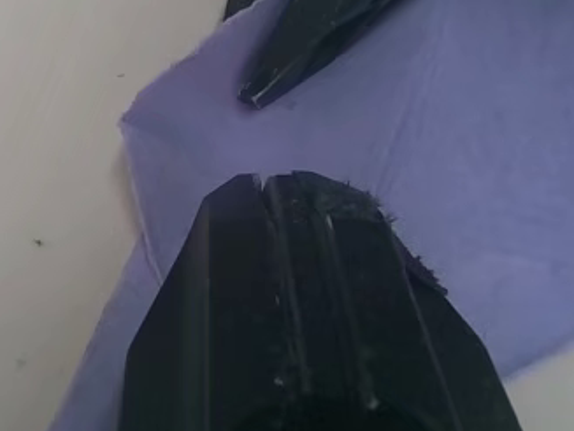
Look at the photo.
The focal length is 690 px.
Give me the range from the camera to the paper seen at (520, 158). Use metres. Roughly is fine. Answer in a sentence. The camera is separated from the paper seen at (520, 158) by 0.11 m.
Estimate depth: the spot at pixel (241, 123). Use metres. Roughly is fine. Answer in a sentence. In this image, the depth of the spot at pixel (241, 123) is roughly 0.11 m.
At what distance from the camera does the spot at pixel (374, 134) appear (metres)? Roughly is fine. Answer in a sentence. From the lens, the spot at pixel (374, 134) is about 0.11 m away.
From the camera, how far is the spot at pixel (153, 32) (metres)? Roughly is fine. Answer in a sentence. Measured from the camera, the spot at pixel (153, 32) is 0.12 m away.
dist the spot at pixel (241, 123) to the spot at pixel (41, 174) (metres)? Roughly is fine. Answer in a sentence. The spot at pixel (41, 174) lies at a distance from the spot at pixel (241, 123) of about 0.03 m.
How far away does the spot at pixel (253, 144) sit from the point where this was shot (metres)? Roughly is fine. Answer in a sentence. In this image, the depth of the spot at pixel (253, 144) is roughly 0.11 m.
